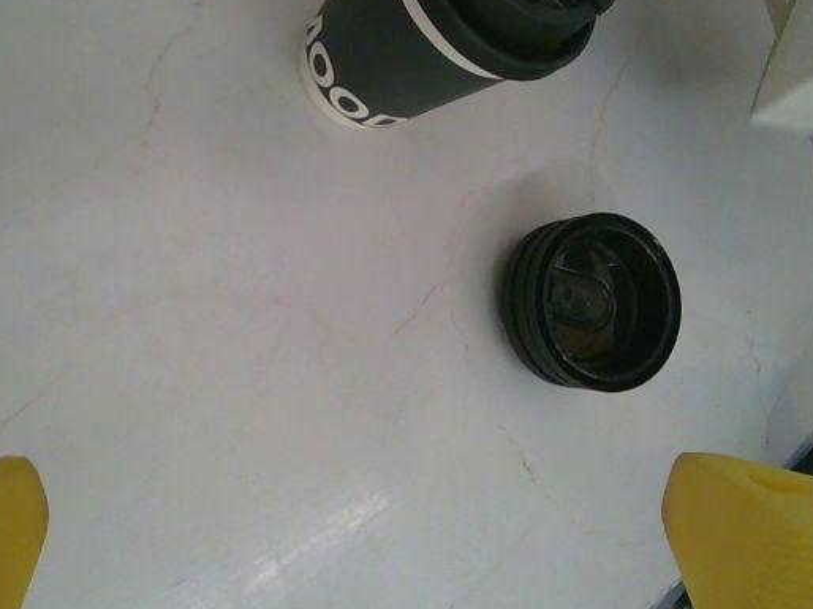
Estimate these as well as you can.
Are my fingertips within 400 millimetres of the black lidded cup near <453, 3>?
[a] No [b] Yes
[b] Yes

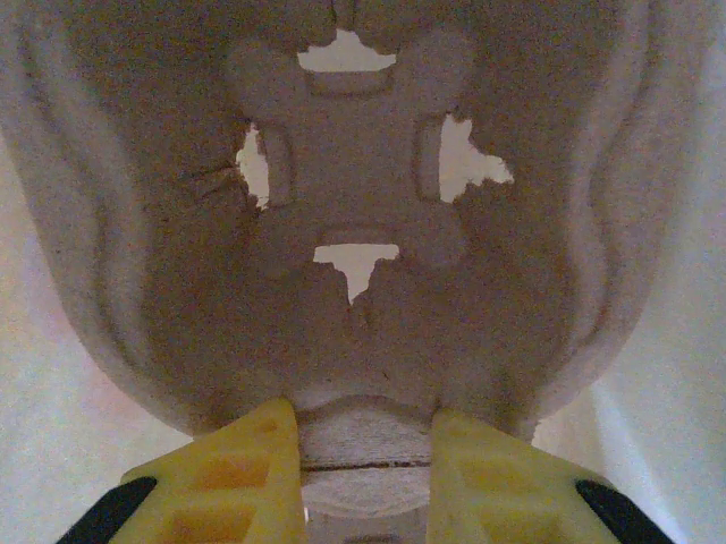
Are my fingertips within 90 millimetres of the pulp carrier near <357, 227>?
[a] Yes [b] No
[a] Yes

